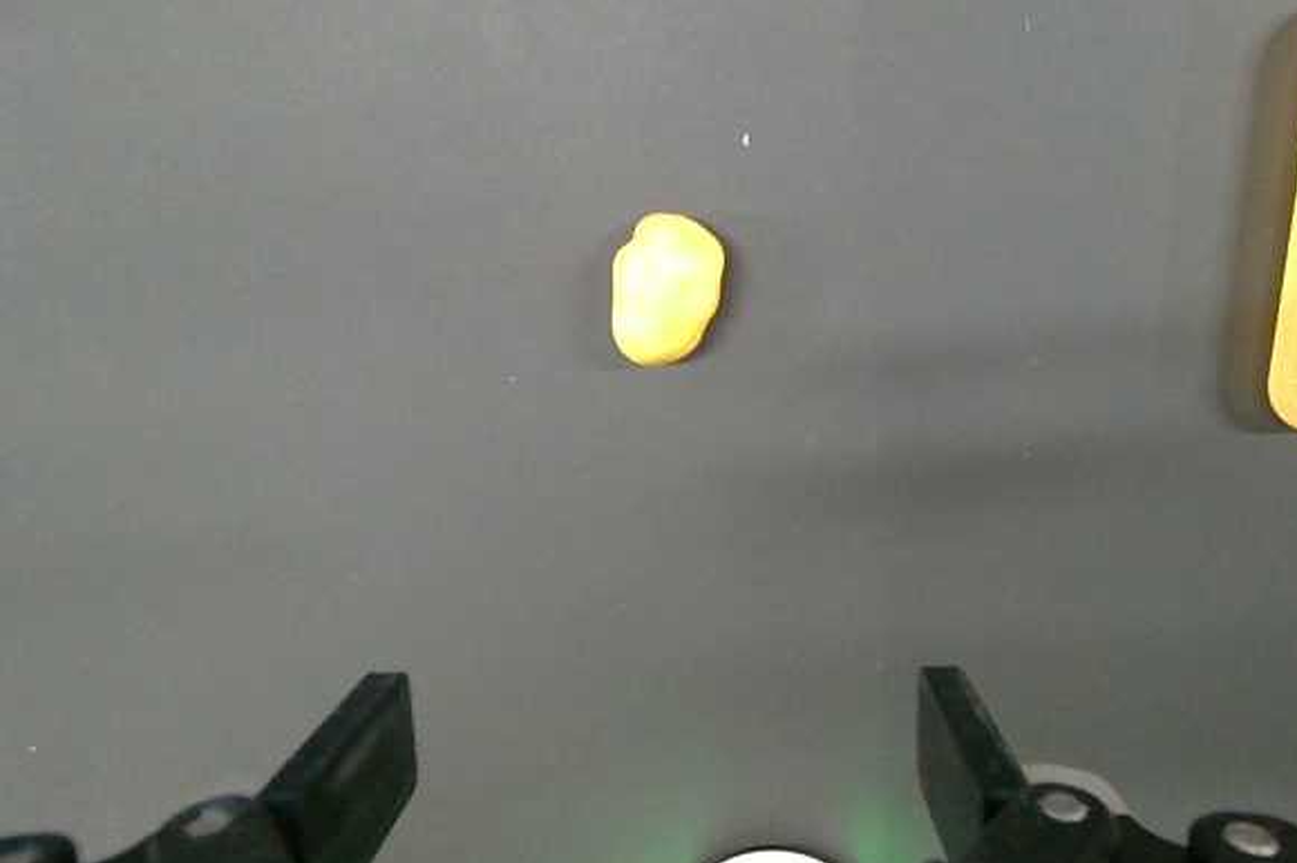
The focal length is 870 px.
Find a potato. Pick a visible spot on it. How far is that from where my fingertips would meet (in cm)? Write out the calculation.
Where the fingertips would meet: at (668, 726), depth ≈ 16.4 cm
Potato: at (667, 289), depth ≈ 49.9 cm
Ahead = object depth - fingertip depth = 49.9 - 16.4 = 33.5 cm
Right of the fingertips ≈ -2.1 cm
Down from the fingertips ≈ -12.5 cm
Total distance = sqrt(ahead^2 + right^2 + down^2) = sqrt(33.5^2 + (-2.1)^2 + (-12.5)^2) = 35.8 cm
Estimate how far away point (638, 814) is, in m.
0.65
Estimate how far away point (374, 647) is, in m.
0.62
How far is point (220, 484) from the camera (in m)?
0.59
